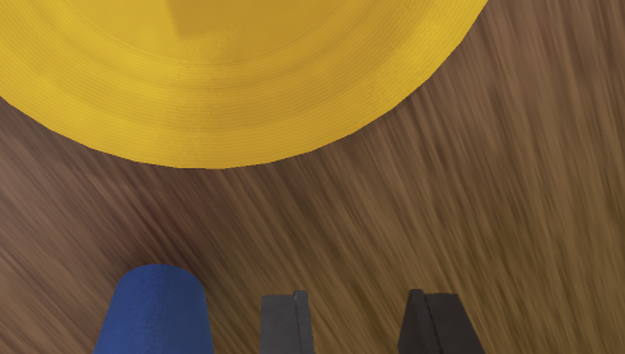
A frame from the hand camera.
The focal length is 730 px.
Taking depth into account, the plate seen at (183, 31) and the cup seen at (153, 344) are 0.167 m apart.
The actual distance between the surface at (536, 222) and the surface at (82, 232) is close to 0.272 m.
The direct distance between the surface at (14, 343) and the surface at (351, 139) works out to 0.273 m.
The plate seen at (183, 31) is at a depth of 0.348 m.
